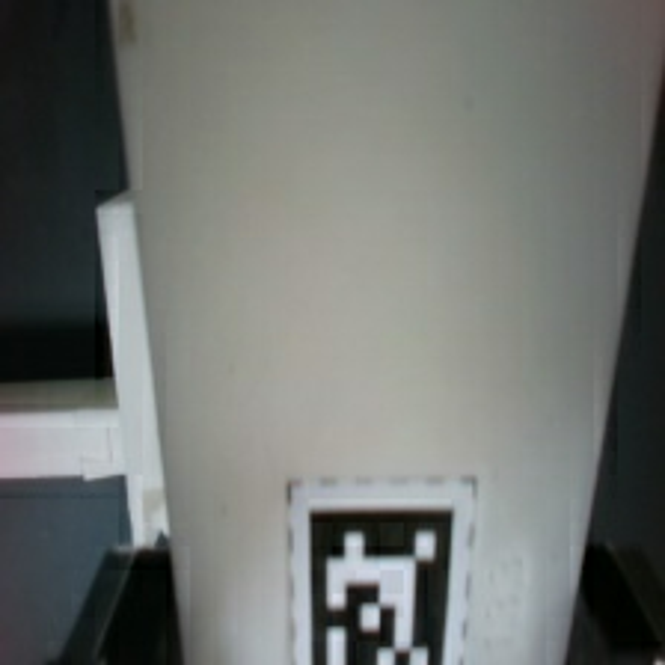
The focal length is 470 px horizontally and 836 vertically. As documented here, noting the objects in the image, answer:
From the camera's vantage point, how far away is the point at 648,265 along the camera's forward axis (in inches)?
10.07

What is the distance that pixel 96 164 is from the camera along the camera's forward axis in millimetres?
249

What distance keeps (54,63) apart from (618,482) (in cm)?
33.6

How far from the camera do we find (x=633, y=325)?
26.1 cm

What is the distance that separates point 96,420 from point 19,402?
4.6cm

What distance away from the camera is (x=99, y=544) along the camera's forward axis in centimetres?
28.1

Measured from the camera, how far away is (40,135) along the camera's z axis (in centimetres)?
24.6

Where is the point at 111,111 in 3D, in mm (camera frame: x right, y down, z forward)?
(-118, -63, 245)

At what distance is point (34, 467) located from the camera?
0.784 ft

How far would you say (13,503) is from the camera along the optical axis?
10.91 inches

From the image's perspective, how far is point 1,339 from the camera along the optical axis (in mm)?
261

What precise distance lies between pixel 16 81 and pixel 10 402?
9.4 centimetres

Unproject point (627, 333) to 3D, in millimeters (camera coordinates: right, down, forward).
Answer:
(162, 2, 262)

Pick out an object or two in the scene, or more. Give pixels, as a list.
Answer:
- panel [357, 268]

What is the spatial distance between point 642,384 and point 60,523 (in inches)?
13.37
